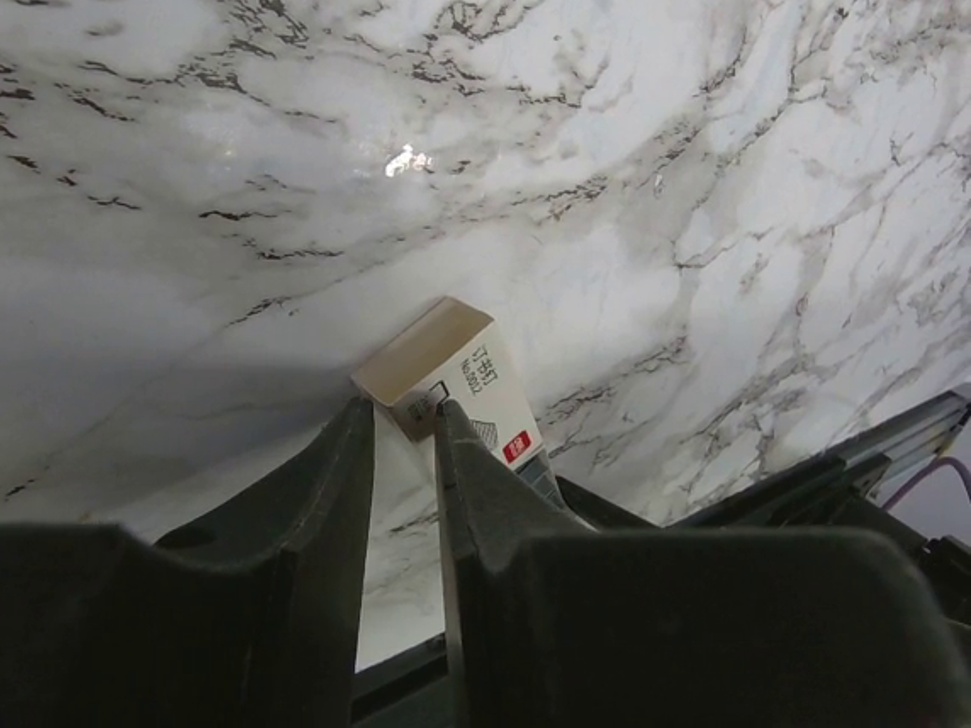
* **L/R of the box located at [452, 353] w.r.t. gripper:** Right.
